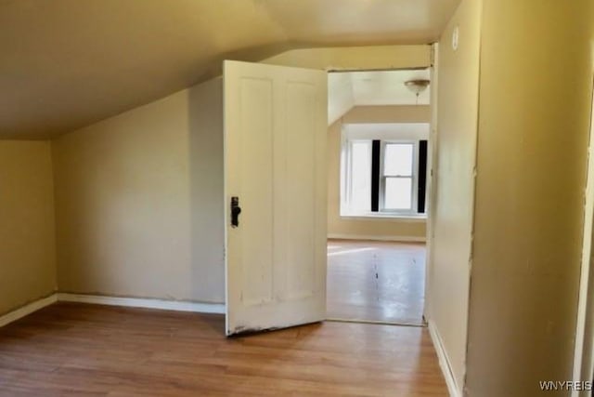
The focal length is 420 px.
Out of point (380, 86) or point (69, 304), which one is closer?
point (69, 304)

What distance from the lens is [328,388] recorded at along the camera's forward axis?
7.68 ft

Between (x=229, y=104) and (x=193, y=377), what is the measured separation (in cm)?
171

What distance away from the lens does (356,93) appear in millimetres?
5645

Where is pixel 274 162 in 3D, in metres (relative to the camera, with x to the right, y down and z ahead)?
(-0.16, -0.26, 3.00)

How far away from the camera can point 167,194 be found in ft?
11.4

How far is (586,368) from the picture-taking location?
164 cm

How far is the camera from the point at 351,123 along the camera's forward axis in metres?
6.67

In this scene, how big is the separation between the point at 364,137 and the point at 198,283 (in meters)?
4.13

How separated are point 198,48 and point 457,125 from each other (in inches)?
64.9

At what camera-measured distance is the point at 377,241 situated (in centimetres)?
664

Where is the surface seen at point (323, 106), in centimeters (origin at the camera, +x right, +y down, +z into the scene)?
(20, -68, 312)

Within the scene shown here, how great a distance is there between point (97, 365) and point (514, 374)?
2.31 m

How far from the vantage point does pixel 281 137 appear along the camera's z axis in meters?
3.00

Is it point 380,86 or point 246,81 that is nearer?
point 246,81

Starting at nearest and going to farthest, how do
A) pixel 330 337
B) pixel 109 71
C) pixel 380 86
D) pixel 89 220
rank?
pixel 109 71 < pixel 330 337 < pixel 89 220 < pixel 380 86

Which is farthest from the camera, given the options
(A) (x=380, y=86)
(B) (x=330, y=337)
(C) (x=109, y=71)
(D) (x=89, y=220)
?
(A) (x=380, y=86)

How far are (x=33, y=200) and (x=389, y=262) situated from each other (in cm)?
384

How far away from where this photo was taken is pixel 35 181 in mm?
3488

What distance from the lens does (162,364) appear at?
2.60 m

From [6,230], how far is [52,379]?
4.61 feet

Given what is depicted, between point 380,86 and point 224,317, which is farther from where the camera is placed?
point 380,86

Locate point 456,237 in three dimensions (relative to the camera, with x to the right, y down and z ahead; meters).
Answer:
(0.87, 0.21, 2.32)
